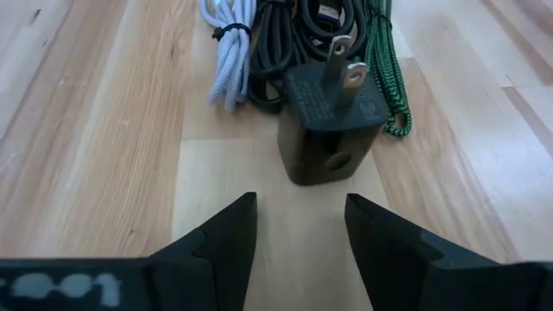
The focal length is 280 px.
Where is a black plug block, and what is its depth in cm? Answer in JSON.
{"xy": [334, 112], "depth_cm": 9.6}
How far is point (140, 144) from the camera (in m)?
0.128
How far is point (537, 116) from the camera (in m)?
0.154
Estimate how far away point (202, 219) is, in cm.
11.3
